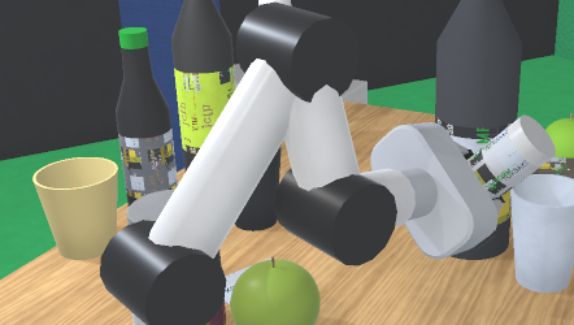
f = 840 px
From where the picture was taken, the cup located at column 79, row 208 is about 92.3 cm away.
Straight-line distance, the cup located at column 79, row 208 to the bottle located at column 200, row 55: 25.5 cm.
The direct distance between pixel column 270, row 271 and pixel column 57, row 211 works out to 28.4 cm.
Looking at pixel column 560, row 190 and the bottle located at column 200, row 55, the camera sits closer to pixel column 560, row 190.
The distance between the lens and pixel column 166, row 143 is 98.8 cm.
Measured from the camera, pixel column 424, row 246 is 67.7 cm away.
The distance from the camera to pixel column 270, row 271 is 76.2 cm.
